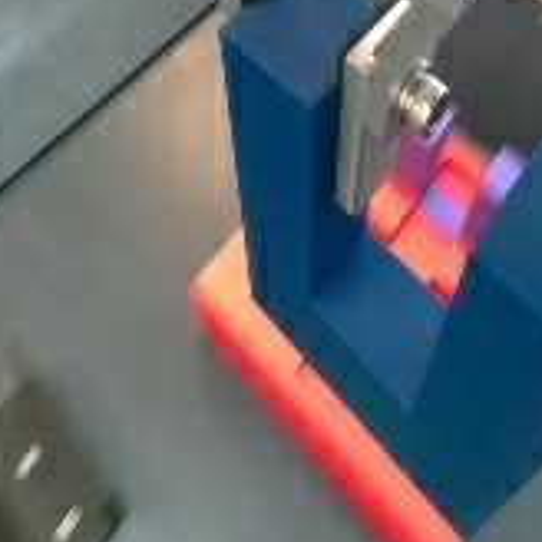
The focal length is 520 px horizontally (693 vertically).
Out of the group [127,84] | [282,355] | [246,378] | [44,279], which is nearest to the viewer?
[282,355]

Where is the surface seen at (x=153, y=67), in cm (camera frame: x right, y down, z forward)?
(-12.8, -16.8, 56.1)

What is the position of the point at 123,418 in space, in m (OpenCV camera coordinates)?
(-0.116, 0.087, 0.415)

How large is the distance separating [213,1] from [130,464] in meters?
0.40

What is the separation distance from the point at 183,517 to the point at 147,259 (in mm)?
173

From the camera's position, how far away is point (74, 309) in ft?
1.48

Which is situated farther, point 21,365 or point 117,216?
point 117,216

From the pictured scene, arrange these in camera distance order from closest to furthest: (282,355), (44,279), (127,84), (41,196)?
(282,355), (44,279), (41,196), (127,84)

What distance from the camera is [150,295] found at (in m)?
0.46

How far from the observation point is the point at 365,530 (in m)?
0.38

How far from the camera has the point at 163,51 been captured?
0.57 meters

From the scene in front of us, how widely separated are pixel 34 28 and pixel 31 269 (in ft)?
0.60

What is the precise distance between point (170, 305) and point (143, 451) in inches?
3.73

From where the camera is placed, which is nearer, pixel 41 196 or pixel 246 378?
pixel 246 378

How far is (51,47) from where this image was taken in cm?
51.2

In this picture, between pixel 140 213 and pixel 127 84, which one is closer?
pixel 140 213

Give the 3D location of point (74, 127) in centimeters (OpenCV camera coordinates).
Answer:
(-20.2, -11.1, 53.0)

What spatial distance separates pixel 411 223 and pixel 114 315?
26.0cm

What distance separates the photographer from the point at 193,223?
0.48 meters

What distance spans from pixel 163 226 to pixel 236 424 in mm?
159

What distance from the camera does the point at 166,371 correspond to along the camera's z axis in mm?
429

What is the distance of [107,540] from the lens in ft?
1.25

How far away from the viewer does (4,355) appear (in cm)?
43.6
